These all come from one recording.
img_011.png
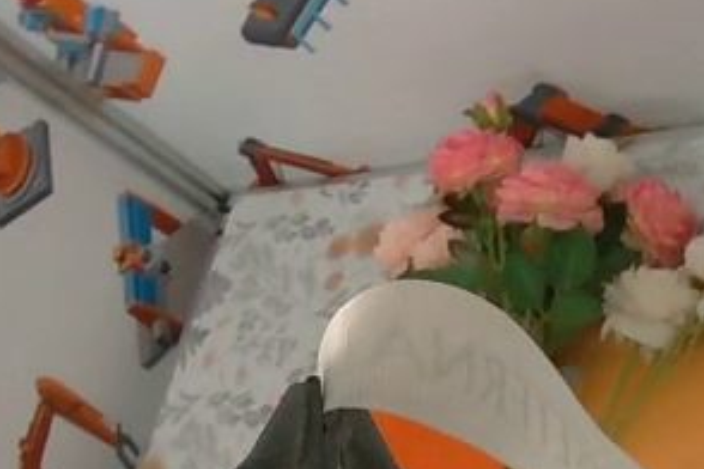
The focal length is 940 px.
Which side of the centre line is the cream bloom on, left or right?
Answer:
Right
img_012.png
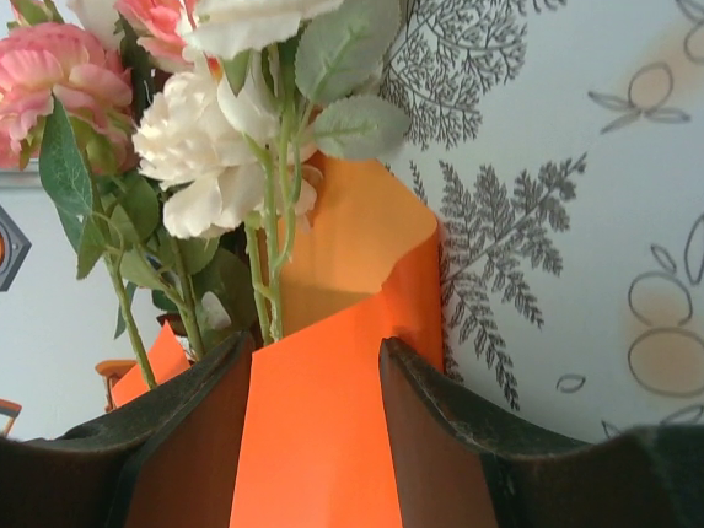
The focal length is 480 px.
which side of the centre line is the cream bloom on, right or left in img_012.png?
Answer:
Left
